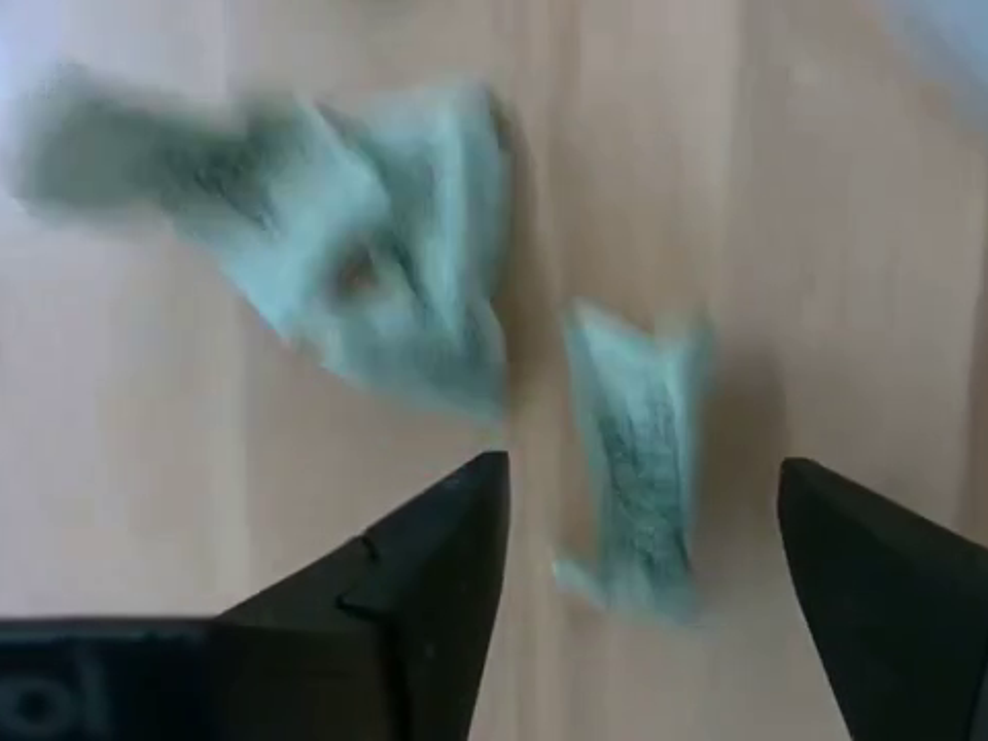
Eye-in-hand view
From the lens, the loose Stevia sachet is about 12.1 centimeters away.
